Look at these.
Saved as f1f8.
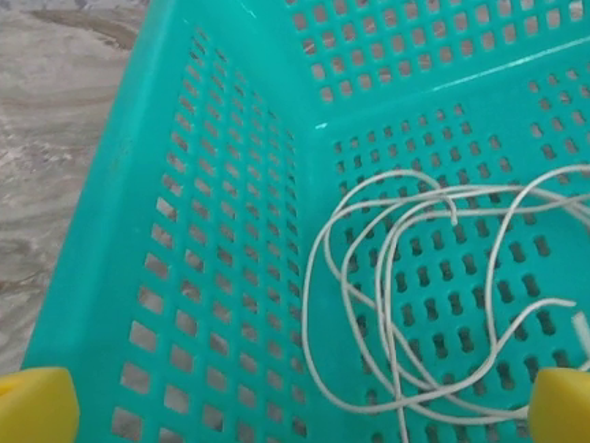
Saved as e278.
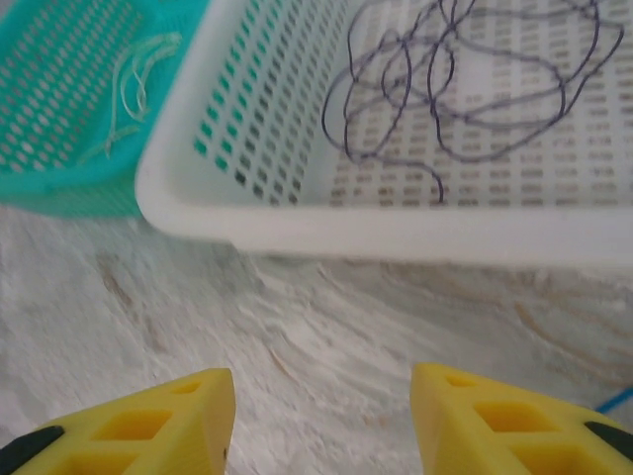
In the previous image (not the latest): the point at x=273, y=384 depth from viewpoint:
169 millimetres
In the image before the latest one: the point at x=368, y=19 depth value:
242 millimetres
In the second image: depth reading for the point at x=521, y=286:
191 millimetres
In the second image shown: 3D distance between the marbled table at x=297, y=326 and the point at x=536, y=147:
168 millimetres
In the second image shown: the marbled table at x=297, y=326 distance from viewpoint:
226 millimetres
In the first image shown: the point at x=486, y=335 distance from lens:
182 millimetres
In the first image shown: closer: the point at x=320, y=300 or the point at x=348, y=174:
The point at x=320, y=300
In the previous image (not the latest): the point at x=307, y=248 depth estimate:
220 millimetres
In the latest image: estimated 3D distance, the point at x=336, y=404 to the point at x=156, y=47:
415 millimetres
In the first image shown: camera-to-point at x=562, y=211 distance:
199 millimetres
